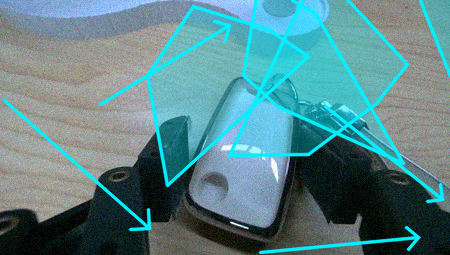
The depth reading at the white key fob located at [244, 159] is 96 mm.
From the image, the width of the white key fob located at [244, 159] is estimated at 40 mm.
